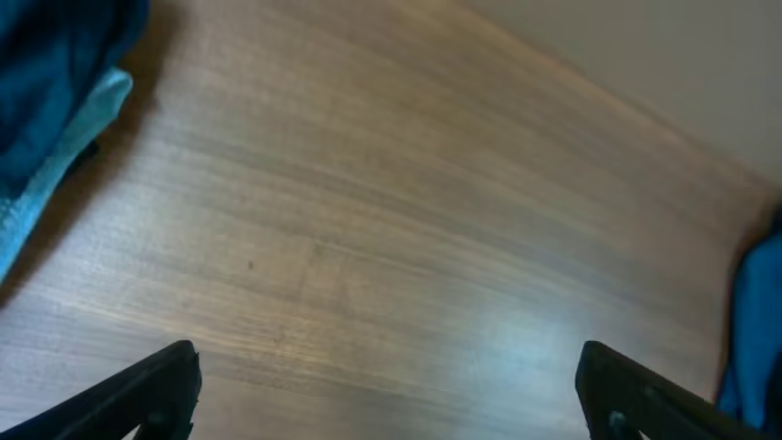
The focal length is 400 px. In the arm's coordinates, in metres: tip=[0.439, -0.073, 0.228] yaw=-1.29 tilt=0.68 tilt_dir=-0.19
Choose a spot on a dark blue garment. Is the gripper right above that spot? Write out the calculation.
Dark blue garment: pixel (66, 37)
Spot straight below the gripper: (287, 301)
Offset right in the picture ≈ -0.139 m
Offset up in the picture ≈ 0.157 m
Picture right, in the arm's axes = (cos(yaw), sin(yaw)) = (cos(-1.29), sin(-1.29)) = (0.277, -0.961)
Picture up, in the arm's axes = (-sin(yaw), cos(yaw)) = (0.961, 0.277)
Move = offset right * picture right + offset up * picture up = -0.139 * (0.277, -0.961) + 0.157 * (0.961, 0.277) = (0.112, 0.177) m
Goal = tip + move = (0.439, -0.073) + (0.112, 0.177) = (0.551, 0.104) m
Distance to move = sqrt(0.112^2 + 0.177^2) = 0.209 m
Lined up (within 0.02 m)? 0.209 >= 0.02, so no
